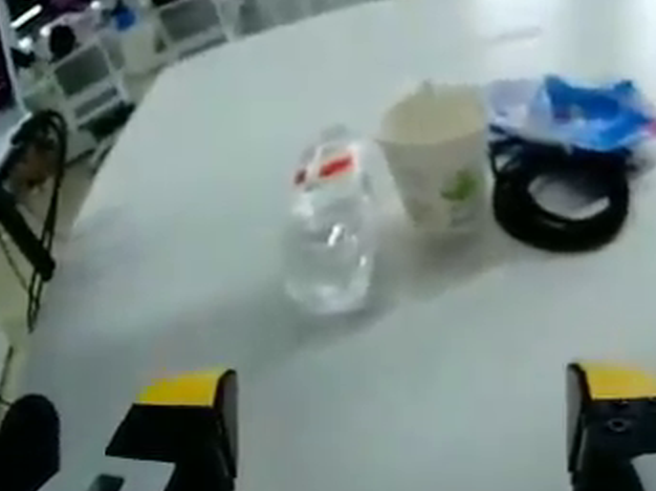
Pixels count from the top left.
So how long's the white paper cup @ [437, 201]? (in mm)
100
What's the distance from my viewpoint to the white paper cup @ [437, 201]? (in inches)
9.6
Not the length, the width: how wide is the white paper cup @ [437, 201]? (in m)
0.057
